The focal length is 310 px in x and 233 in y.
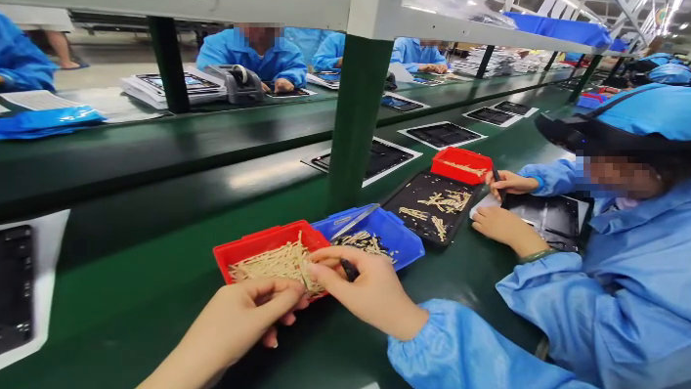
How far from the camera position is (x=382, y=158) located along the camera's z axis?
2.618ft

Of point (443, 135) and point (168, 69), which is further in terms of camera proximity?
point (443, 135)

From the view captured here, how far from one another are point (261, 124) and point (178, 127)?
1.033 ft

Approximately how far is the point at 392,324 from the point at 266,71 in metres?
1.296

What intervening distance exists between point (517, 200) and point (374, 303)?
503mm

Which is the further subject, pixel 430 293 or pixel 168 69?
pixel 168 69

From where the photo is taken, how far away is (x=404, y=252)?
50.3 cm

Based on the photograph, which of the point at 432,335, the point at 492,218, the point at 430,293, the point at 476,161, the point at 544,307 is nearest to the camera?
the point at 432,335

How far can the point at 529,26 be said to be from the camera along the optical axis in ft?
4.347

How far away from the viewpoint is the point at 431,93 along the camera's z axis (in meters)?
2.023

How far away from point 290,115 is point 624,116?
1.070 meters

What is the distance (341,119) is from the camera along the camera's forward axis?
399mm

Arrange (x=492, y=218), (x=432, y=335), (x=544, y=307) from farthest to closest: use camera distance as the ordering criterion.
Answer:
(x=492, y=218)
(x=544, y=307)
(x=432, y=335)

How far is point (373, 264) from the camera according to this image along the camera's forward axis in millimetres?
346

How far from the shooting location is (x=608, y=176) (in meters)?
0.441

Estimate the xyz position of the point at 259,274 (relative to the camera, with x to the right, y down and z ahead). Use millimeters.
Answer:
(-105, 130, 463)

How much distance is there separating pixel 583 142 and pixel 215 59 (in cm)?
126.4

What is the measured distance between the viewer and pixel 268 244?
1.679ft

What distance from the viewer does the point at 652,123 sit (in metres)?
0.327

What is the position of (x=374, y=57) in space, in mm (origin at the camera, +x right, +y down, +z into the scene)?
(32, -214, 332)

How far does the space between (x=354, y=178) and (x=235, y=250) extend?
7.74 inches

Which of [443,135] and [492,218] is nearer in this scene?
[492,218]

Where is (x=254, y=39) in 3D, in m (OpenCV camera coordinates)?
(-0.362, -0.789, 1.129)
